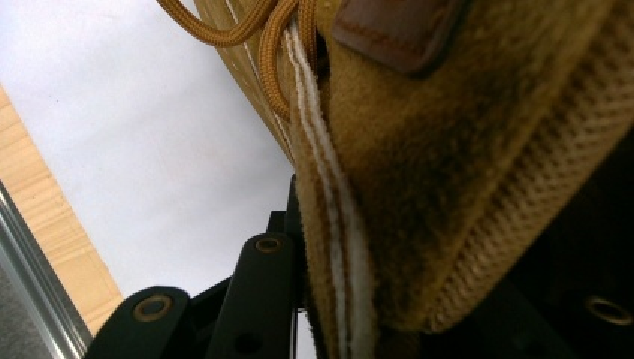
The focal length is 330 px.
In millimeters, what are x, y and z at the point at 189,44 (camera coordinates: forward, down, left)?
(181, -76, 72)

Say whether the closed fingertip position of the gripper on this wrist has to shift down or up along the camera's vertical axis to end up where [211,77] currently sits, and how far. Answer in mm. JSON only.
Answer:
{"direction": "up", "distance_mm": 65}

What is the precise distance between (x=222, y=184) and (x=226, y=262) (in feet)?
0.153

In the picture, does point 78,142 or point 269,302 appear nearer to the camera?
point 269,302

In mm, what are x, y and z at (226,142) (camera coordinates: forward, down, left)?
(186, -21, 52)

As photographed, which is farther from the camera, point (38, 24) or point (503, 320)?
point (38, 24)

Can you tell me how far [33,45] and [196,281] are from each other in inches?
6.52

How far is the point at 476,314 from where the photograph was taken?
0.202 ft

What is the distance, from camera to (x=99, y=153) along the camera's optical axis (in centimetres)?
19.0

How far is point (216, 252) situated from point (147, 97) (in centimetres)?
9.8

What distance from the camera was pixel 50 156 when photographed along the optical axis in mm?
191

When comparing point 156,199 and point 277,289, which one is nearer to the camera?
point 277,289

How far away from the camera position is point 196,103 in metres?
0.185

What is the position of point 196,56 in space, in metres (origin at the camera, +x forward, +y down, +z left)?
(0.182, -0.070, 0.068)

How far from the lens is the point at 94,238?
7.70 inches

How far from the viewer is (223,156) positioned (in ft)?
0.615

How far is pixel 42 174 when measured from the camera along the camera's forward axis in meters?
0.208

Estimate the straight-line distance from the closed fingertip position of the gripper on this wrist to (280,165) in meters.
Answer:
0.081

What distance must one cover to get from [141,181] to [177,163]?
25mm

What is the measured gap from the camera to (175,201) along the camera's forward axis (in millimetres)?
191

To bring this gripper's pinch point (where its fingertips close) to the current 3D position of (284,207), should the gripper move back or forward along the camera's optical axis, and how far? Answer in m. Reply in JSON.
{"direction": "forward", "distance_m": 0.074}

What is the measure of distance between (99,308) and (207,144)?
0.139m

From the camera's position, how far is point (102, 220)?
0.194 metres

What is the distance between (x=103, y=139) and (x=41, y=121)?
0.127 ft

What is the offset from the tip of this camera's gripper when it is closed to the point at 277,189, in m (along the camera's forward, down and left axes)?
(0.074, -0.002, 0.032)
